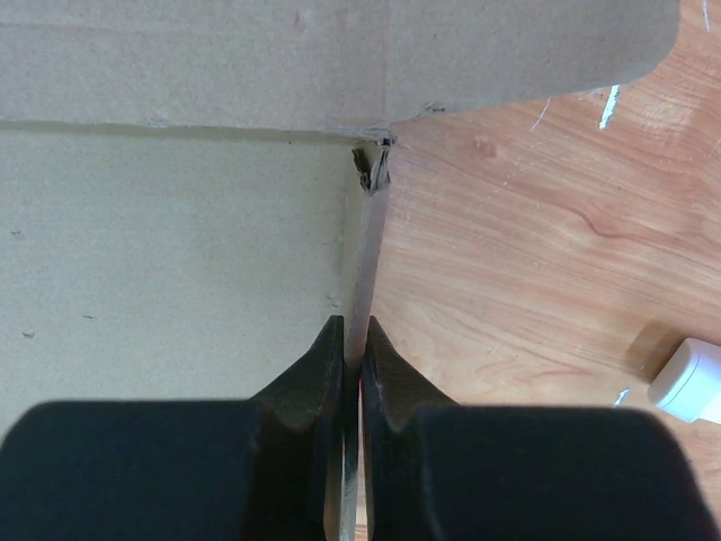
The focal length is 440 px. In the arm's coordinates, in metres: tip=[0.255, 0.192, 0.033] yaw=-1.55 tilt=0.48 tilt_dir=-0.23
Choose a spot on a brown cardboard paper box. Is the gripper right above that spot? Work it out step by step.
Brown cardboard paper box: pixel (181, 191)
Spot straight below the gripper: (334, 300)
Gap right in the image ≈ -0.049 m
Gap up in the image ≈ 0.043 m
Image right, in the arm's axes = (cos(yaw), sin(yaw)) = (cos(-1.55), sin(-1.55)) = (0.021, -1.000)
Image up, in the arm's axes = (-sin(yaw), cos(yaw)) = (1.000, 0.021)
Move = gap right × image right + gap up × image up = -0.049 × (0.021, -1.000) + 0.043 × (1.000, 0.021) = (0.042, 0.050) m
Target = tip + move = (0.255, 0.192) + (0.042, 0.050) = (0.297, 0.242) m
Distance to move = √(0.042² + 0.050²) = 0.065 m
Lined up (within 0.02 m)? 0.065 ≥ 0.02, so no
